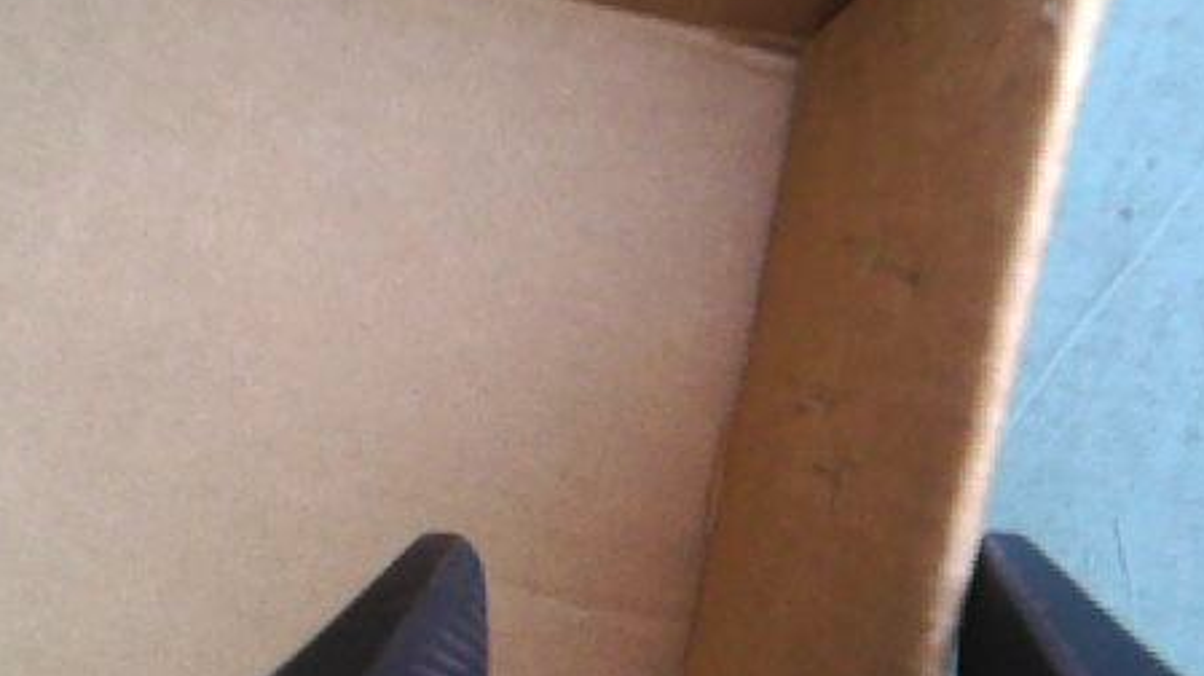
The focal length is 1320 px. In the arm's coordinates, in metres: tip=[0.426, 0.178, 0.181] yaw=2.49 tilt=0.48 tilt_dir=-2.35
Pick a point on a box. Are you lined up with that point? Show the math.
Box: at (505, 122)
Going straight down, the gripper lands at: (669, 547)
Offset right in the image ≈ -0.027 m
Offset up in the image ≈ 0.066 m
Image right, in the arm's axes = (cos(yaw), sin(yaw)) = (cos(2.49), sin(2.49)) = (-0.795, 0.606)
Image up, in the arm's axes = (-sin(yaw), cos(yaw)) = (-0.606, -0.795)
Move = offset right × image right + offset up × image up = -0.027 × (-0.795, 0.606) + 0.066 × (-0.606, -0.795) = (-0.019, -0.069) m
Goal = tip + move = (0.426, 0.178) + (-0.019, -0.069) = (0.407, 0.109) m
Distance to move = √((-0.019)² + (-0.069)²) = 0.072 m
Lined up (within 0.02 m)? 0.072 ≥ 0.02, so no
